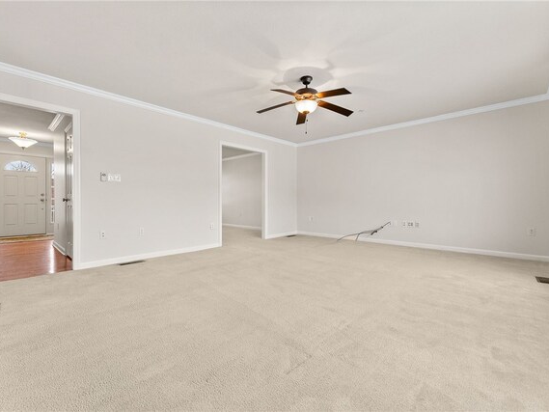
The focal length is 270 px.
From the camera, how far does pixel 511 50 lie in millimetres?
2816

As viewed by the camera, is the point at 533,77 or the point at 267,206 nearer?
the point at 533,77

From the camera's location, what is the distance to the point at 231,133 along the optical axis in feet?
18.9

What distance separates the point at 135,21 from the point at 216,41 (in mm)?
713

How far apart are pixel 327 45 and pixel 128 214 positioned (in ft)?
12.2

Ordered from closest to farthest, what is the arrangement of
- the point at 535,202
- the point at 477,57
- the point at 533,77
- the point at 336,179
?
1. the point at 477,57
2. the point at 533,77
3. the point at 535,202
4. the point at 336,179

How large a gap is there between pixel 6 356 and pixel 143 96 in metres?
3.59

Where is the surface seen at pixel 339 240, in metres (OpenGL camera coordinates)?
(1.50, -0.80, -6.17)

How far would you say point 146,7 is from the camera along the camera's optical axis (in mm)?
2191

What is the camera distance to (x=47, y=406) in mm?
1265

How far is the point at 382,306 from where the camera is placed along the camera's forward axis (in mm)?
2451

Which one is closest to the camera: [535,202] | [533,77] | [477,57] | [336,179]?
[477,57]

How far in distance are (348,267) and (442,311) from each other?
1.52 m

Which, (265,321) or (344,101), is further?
(344,101)

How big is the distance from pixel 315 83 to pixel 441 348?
321 cm

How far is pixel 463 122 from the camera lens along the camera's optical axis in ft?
15.8

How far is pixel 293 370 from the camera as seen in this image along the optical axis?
5.04ft

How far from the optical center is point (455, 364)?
1586 millimetres

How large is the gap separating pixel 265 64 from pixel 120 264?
3.48m

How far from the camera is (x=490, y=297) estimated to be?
2650mm

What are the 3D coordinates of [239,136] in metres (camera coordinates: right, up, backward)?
(-0.77, 1.54, -5.94)

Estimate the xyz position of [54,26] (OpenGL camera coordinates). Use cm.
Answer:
(-200, 163, -243)

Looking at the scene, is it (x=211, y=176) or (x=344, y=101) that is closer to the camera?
(x=344, y=101)
